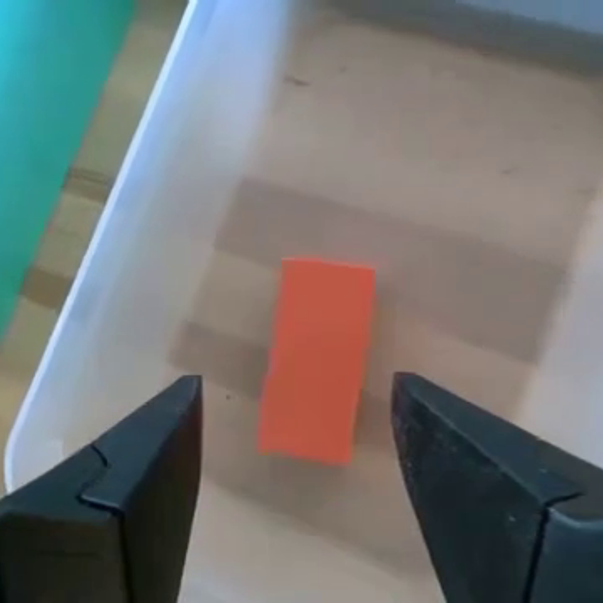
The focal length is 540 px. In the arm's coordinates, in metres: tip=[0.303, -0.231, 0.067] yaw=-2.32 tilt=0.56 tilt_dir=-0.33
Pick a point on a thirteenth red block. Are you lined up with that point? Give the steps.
Thirteenth red block: pixel (317, 355)
Spot straight below the gripper: (334, 391)
Offset right in the image ≈ -0.005 m
Offset up in the image ≈ 0.012 m
Image right, in the arm's axes = (cos(yaw), sin(yaw)) = (cos(-2.32), sin(-2.32)) = (-0.681, -0.732)
Image up, in the arm's axes = (-sin(yaw), cos(yaw)) = (0.732, -0.681)
Move = offset right × image right + offset up × image up = -0.005 × (-0.681, -0.732) + 0.012 × (0.732, -0.681) = (0.012, -0.005) m
Target = tip + move = (0.303, -0.231) + (0.012, -0.005) = (0.315, -0.236) m
Distance to move = √(0.012² + (-0.005)²) = 0.013 m
Lined up (within 0.02 m)? 0.013 < 0.02, so yes
